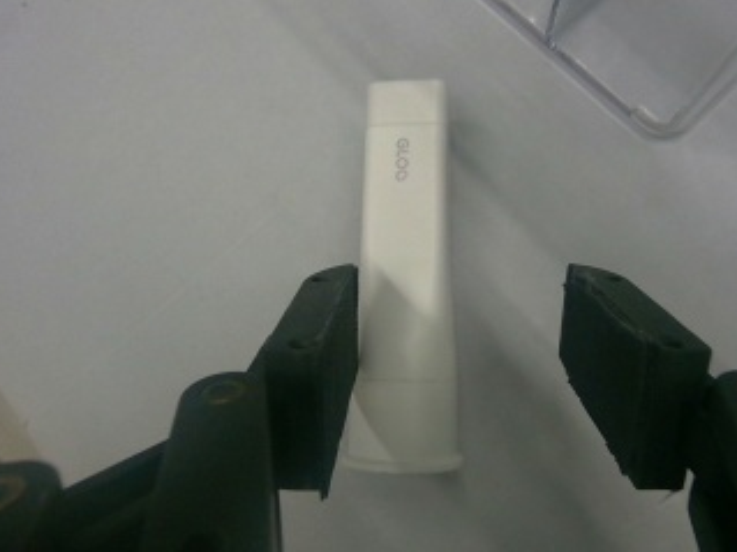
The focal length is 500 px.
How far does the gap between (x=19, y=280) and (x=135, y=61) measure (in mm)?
75

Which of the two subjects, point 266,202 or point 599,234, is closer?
point 599,234

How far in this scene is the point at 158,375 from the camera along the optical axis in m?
0.144

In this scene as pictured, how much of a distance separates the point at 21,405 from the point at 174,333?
0.049 metres

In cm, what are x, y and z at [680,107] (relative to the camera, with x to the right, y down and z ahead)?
(8.3, -4.5, 12.5)

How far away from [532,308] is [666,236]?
0.128 ft

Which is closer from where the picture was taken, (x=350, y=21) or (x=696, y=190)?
(x=696, y=190)

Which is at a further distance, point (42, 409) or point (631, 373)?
point (42, 409)

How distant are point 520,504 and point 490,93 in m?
0.108

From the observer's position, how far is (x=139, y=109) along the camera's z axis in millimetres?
159

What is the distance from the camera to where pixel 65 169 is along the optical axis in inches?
6.32

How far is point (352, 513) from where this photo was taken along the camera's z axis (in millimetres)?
127

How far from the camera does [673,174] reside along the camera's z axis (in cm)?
12.3

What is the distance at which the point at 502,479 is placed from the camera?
0.398 feet

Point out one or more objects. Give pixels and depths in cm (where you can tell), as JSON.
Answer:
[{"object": "clear box", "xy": [666, 56]}, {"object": "slim white stick", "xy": [407, 229], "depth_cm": 12.0}]

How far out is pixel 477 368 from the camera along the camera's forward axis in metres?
0.127

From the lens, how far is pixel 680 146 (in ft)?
0.407

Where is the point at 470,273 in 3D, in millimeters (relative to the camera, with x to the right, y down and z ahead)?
(27, -1, 131)
